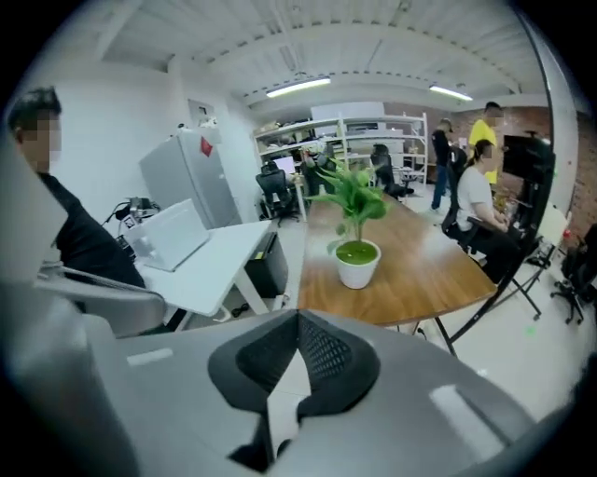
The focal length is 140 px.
Q1. Range to the plant at (356,251)?
A. 4.1 inches B. 13.0 inches C. 8.9 inches D. 6.1 inches
A1. B.

Q2. When you look at this photo, can you tell me which of the two, the spot at (353,194) or the spot at (389,192), is positioned farther away from the camera that took it?
A. the spot at (389,192) B. the spot at (353,194)
A2. A.

Q3. distance from camera to the spot at (365,213)?
A. 9.3 inches B. 18.5 inches C. 4.7 inches
A3. A.

Q4. Depth reading at the spot at (356,183)?
A. 4.4 inches B. 13.0 inches C. 6.3 inches D. 9.0 inches
A4. D.

